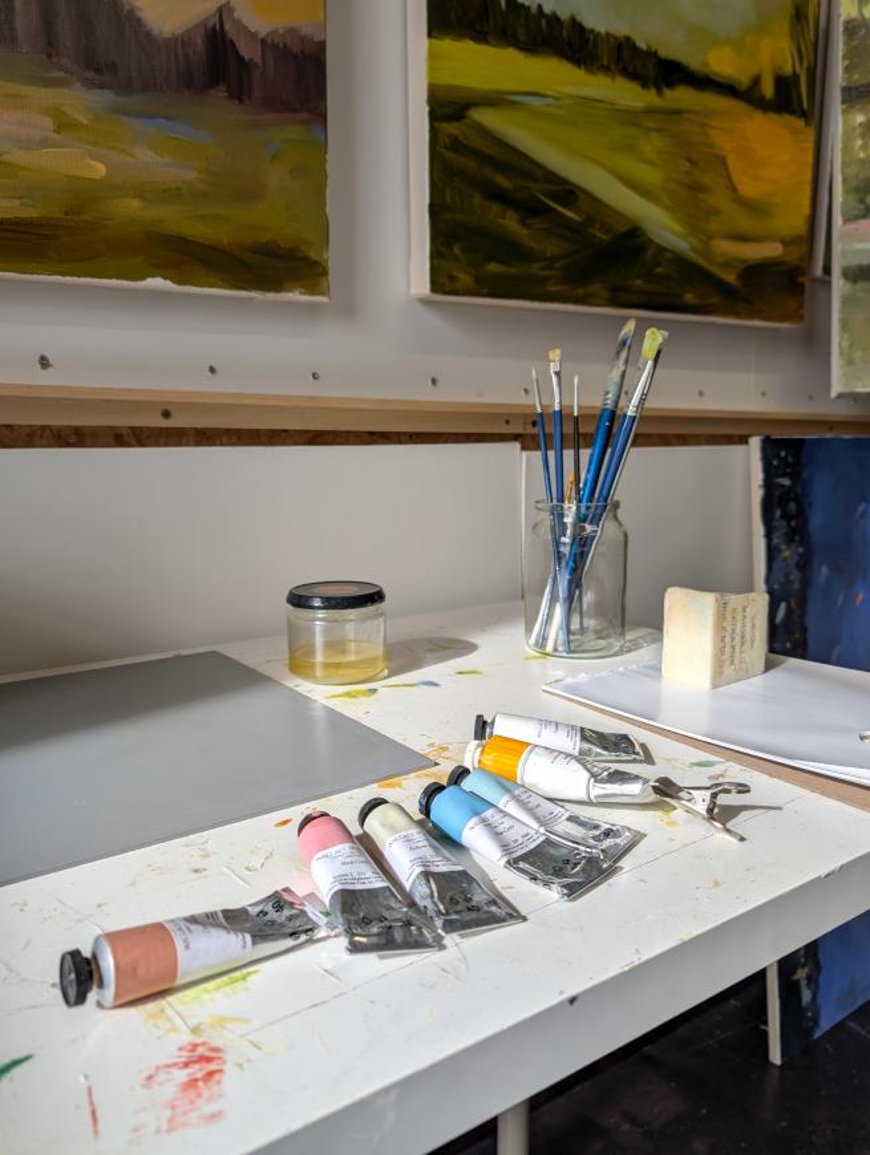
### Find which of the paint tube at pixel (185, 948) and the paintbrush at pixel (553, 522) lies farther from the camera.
the paintbrush

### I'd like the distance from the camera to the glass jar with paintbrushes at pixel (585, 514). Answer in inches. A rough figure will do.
approximately 40 inches

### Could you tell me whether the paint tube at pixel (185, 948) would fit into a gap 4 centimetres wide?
yes

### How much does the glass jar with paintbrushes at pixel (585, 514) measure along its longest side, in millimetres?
approximately 252 millimetres

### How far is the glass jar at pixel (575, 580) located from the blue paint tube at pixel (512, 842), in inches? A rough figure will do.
approximately 14 inches

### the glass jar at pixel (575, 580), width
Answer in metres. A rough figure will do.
approximately 0.08 metres

